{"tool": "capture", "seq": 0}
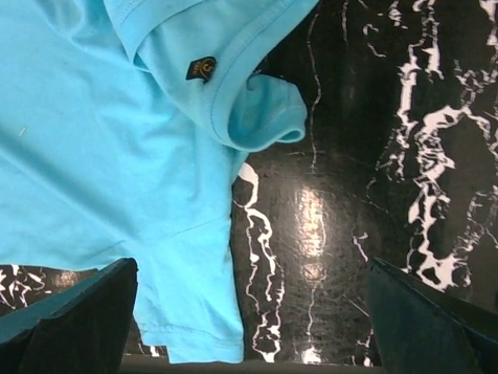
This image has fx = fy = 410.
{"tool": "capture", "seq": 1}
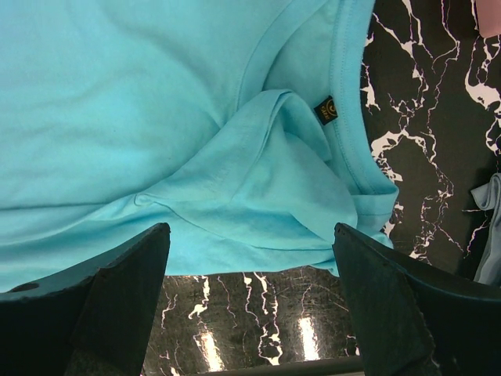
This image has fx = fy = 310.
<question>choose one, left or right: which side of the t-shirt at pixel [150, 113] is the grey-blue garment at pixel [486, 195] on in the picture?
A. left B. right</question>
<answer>B. right</answer>
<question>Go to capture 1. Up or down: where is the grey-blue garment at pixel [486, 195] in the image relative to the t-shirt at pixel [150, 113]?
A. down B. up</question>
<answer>A. down</answer>
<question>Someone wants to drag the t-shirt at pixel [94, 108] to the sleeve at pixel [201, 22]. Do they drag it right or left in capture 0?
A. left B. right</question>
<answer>B. right</answer>
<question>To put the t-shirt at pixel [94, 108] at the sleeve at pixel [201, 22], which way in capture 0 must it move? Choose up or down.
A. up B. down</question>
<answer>A. up</answer>
